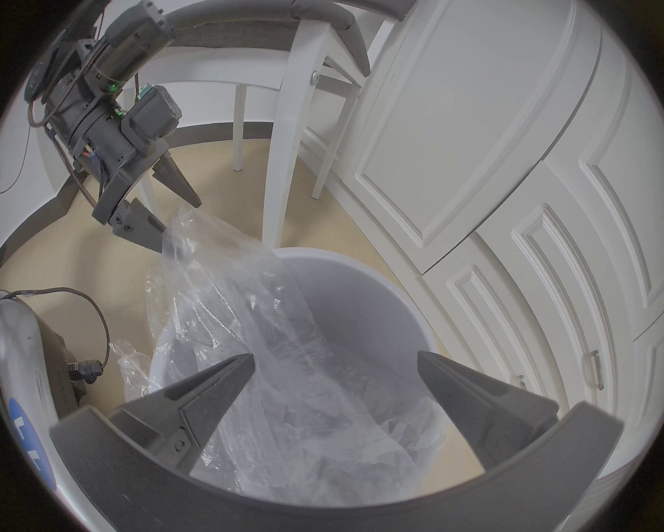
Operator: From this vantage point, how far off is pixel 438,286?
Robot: Around 40.3 cm
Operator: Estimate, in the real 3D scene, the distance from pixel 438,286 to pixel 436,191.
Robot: Around 22.6 cm
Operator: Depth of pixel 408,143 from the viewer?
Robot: Around 35.2 cm
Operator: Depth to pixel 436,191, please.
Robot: Around 34.2 cm
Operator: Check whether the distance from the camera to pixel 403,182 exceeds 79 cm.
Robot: No
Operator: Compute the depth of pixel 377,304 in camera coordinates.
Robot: Around 18.8 cm
